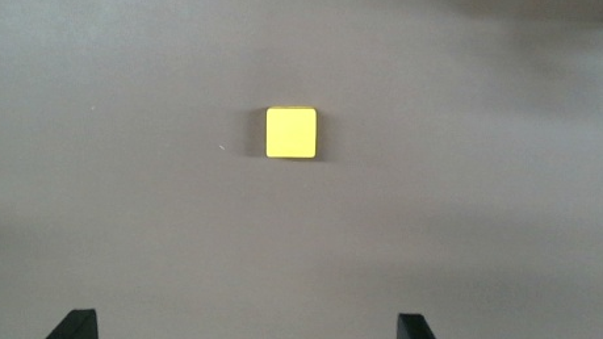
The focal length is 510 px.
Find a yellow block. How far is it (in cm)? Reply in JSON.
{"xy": [292, 125], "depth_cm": 51.5}
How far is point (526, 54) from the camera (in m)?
0.553
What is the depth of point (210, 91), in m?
0.562
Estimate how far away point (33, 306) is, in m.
0.595
